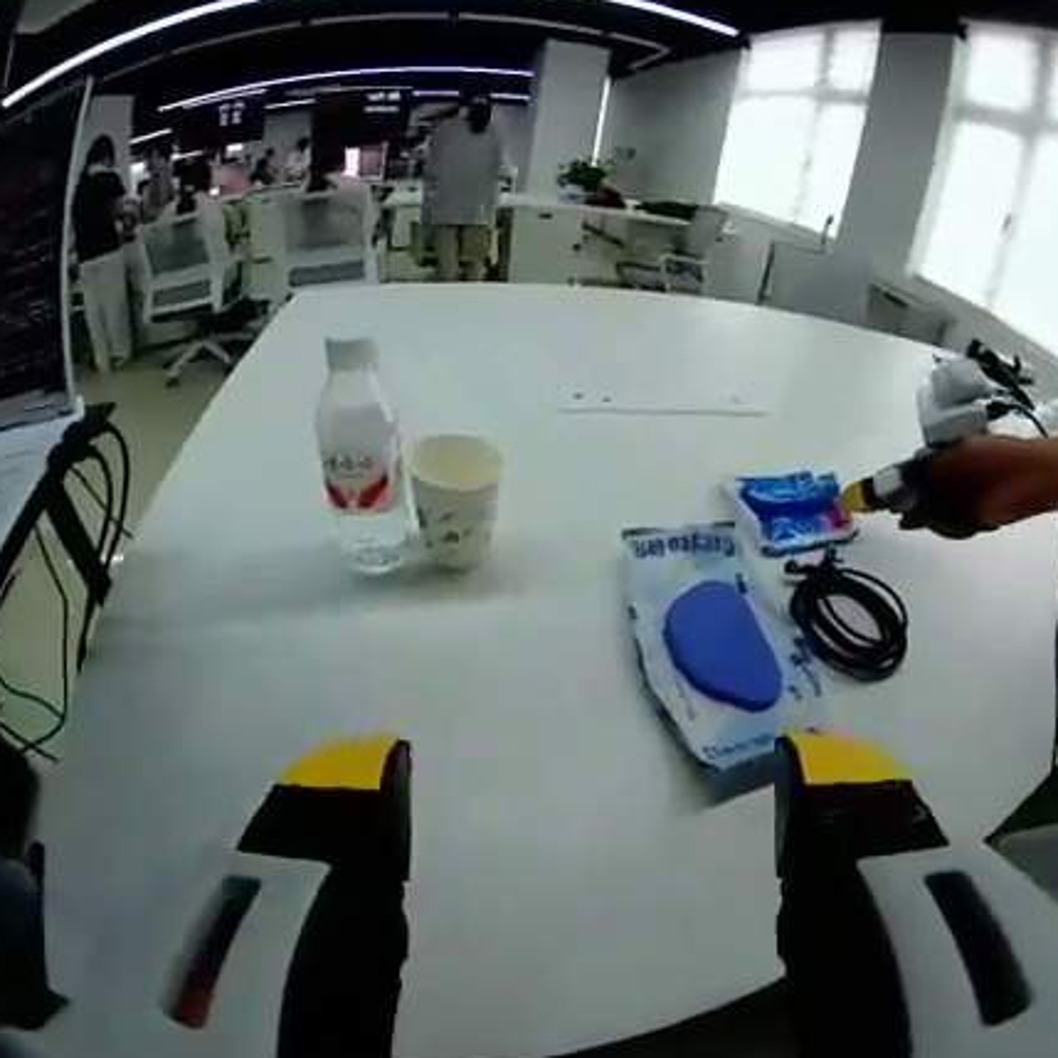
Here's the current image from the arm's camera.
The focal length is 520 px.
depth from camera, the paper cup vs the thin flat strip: closer
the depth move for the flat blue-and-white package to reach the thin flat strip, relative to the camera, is farther
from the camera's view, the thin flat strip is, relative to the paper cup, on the right.
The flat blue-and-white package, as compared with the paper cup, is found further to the right in the image.
